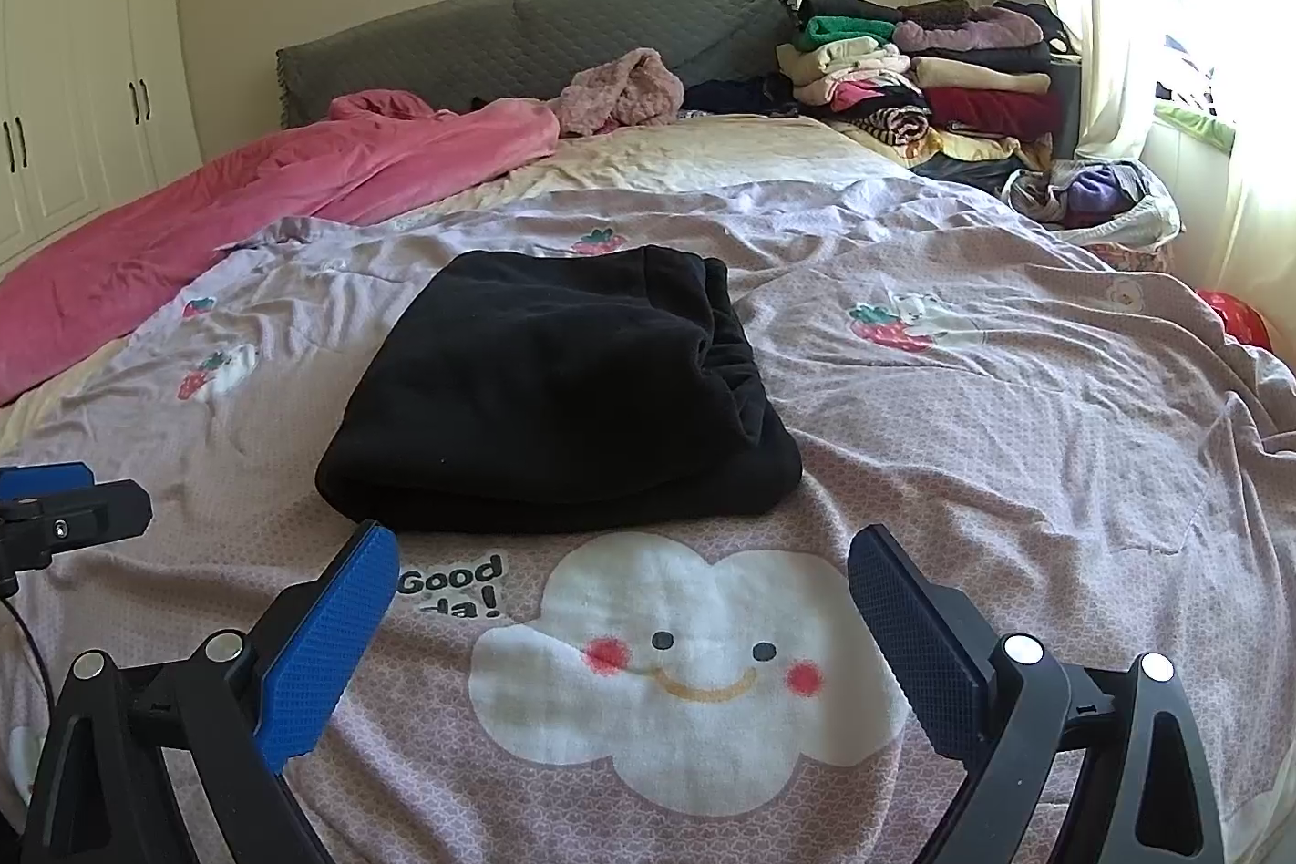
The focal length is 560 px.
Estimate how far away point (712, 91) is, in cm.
176.1
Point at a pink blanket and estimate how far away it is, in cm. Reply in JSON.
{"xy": [387, 156], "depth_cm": 96.5}
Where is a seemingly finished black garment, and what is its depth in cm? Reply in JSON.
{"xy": [539, 395], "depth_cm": 23.6}
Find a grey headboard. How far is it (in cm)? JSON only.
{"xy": [716, 20], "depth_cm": 176.6}
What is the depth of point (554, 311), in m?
0.271
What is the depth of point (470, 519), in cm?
22.0
